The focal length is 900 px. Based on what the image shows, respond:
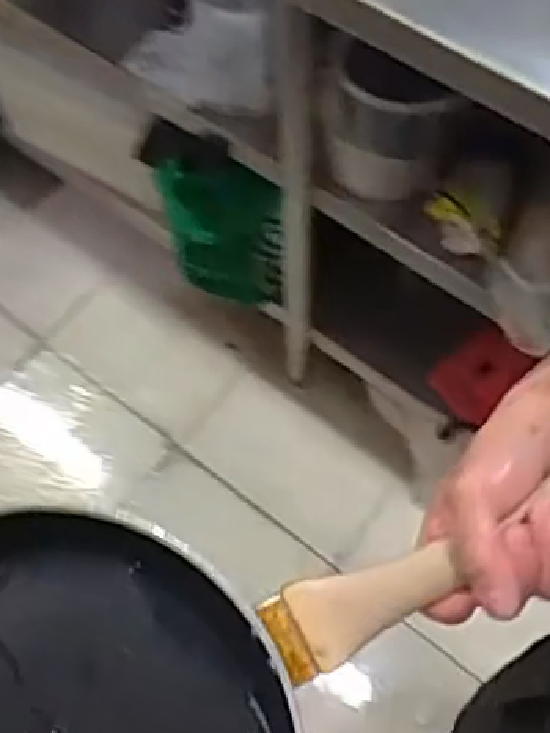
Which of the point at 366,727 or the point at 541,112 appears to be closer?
the point at 541,112

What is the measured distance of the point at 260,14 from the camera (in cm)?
95.6

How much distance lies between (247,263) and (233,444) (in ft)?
1.05

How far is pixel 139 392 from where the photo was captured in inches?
60.70

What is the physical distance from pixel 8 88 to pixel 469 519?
113.5 cm

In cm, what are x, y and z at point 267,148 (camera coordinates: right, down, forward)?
(-0.8, -25.0, 102.1)

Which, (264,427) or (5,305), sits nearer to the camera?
(264,427)

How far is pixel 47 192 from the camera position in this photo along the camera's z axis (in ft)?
5.04

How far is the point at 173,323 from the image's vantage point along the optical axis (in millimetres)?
1536

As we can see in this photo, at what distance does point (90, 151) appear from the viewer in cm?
137.1

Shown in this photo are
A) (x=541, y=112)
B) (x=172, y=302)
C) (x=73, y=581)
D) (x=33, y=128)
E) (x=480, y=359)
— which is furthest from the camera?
(x=172, y=302)

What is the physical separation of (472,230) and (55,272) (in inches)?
36.78

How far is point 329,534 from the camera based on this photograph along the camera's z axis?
1.37 metres

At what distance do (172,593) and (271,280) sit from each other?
83.2 centimetres

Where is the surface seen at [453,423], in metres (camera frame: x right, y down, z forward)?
(0.237, 0.076, 1.203)

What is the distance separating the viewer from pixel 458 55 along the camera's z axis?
2.077 feet

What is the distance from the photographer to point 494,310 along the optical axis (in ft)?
3.04

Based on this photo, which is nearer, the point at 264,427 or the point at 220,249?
the point at 220,249

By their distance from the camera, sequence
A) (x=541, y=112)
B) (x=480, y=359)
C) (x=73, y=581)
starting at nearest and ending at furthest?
(x=73, y=581) → (x=541, y=112) → (x=480, y=359)

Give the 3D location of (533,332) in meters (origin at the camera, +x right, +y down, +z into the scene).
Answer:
(0.262, -0.034, 0.916)

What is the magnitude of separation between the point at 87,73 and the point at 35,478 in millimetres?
628

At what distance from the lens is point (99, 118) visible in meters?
1.28

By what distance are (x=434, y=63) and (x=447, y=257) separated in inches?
12.78
